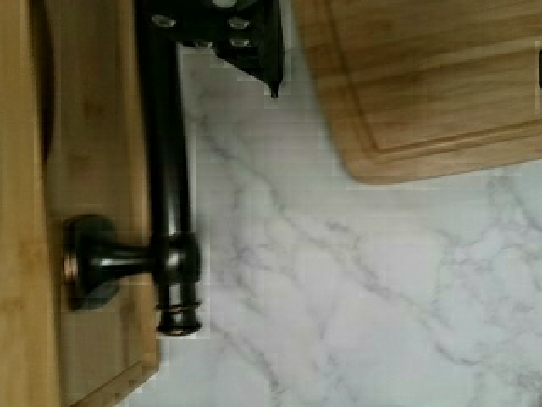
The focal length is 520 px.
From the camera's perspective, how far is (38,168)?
252 mm

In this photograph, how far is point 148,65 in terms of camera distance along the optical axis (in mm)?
285

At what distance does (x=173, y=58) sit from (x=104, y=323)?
157 mm

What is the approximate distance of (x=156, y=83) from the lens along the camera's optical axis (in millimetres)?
284

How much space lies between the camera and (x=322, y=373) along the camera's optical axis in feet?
1.20

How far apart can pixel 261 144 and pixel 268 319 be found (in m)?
0.12

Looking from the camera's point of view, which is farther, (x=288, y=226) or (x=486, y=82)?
(x=288, y=226)

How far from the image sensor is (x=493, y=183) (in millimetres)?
342

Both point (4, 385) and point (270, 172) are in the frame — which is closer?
point (4, 385)

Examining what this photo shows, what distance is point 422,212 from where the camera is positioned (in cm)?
35.1

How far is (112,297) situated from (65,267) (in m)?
0.05

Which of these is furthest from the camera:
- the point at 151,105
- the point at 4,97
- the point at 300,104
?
the point at 300,104

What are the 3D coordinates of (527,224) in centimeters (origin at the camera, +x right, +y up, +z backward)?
(17.0, -1.4, -33.8)

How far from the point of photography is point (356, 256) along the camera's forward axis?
0.36 meters

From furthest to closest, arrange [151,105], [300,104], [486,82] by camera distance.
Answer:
1. [300,104]
2. [486,82]
3. [151,105]

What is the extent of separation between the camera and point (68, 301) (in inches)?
10.87

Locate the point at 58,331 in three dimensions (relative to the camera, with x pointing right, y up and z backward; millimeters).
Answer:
(-103, -62, -263)

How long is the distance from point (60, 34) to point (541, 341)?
348 millimetres

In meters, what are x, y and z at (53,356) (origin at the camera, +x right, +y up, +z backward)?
(-0.104, -0.073, -0.259)

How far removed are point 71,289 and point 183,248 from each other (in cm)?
5.9

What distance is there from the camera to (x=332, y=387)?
1.201 ft

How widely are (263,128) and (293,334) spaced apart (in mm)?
148

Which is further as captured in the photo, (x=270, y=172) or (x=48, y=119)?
(x=270, y=172)
